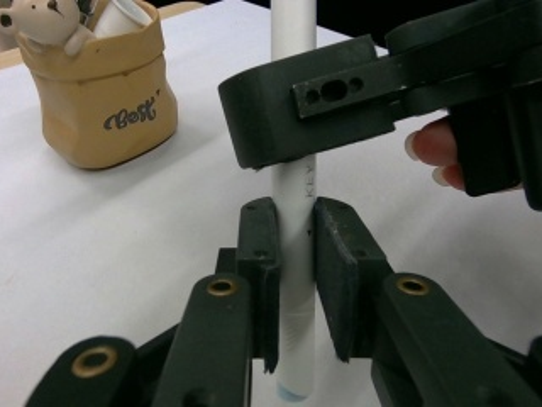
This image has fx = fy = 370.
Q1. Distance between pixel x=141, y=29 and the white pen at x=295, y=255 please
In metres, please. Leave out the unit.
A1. 0.166

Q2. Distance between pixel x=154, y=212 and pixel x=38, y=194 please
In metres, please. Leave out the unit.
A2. 0.074

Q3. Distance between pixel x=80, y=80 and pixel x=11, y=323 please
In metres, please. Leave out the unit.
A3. 0.121

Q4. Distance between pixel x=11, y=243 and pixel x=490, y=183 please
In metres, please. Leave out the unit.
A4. 0.223

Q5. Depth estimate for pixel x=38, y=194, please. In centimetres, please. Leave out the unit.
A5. 21.6

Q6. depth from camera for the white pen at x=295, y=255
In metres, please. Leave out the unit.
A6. 0.096

